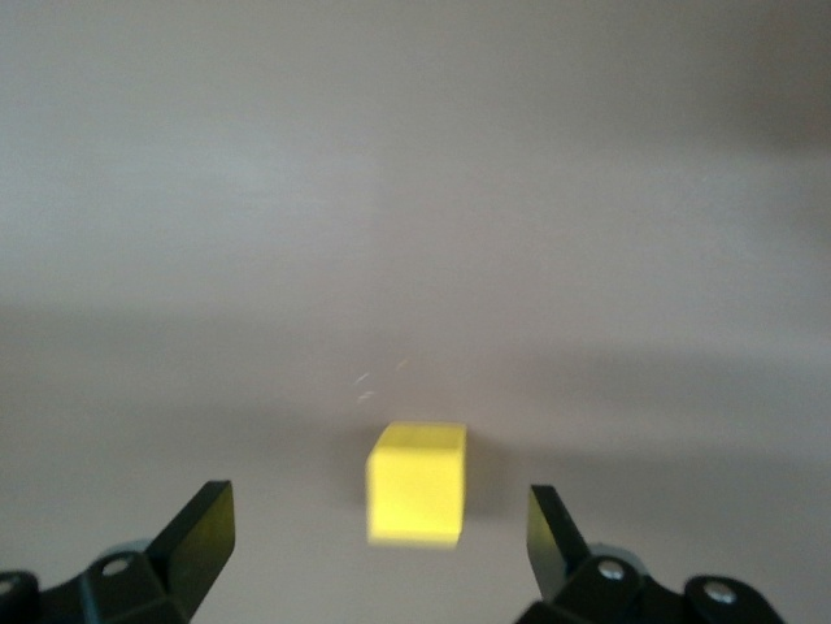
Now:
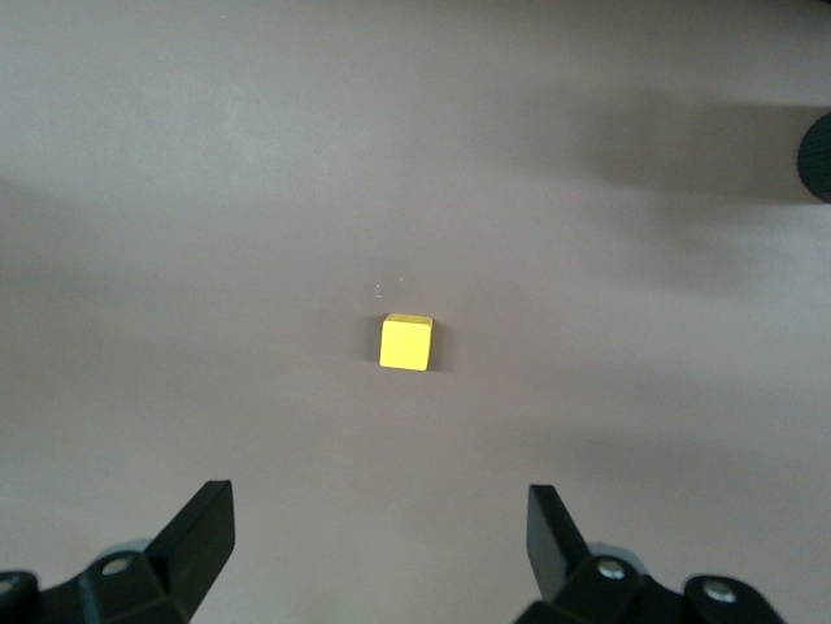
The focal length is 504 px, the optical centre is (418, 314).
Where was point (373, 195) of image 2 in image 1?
[340, 218]
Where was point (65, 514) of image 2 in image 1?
out of view
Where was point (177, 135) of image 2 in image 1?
[11, 151]
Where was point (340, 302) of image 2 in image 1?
[301, 409]
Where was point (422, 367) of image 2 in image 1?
[452, 534]
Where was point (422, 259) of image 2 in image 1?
[437, 324]
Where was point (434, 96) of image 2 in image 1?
[433, 31]
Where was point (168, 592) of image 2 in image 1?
on the gripper
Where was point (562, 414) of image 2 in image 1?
hidden
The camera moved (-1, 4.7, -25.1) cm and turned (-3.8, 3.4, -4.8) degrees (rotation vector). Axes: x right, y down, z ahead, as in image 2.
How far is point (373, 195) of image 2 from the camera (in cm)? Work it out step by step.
In image 1: (340, 218)
Lens distortion: small
Without the rotation = (340, 218) rotated by (3.8, -3.4, 4.8) degrees = (318, 174)
Parallax in x = 318 - 373 = -55 px
Pixels from centre = 318 - 418 = -100 px
Depth = (focal length × move right - pixels from centre × move ahead) / parallax = (504 × (-1) - (-100) × (-25.1)) / (-55) = (-504 - 2510) / (-55) = -3014 / (-55) = 54.8 cm
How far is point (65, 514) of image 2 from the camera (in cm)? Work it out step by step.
In image 1: out of view, so can't triangulate
Depth ≈ 65.2 cm
